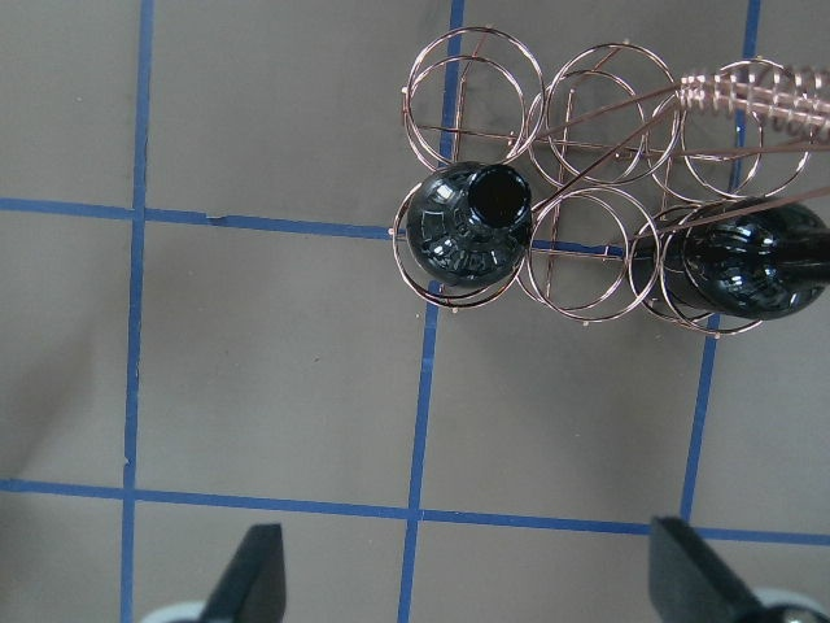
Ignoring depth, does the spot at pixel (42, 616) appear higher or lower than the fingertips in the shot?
lower
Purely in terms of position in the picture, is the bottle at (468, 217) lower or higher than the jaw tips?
higher
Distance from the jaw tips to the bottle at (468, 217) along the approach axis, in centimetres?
9.2
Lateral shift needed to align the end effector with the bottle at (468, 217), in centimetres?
0.8 to the right
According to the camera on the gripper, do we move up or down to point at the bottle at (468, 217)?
up
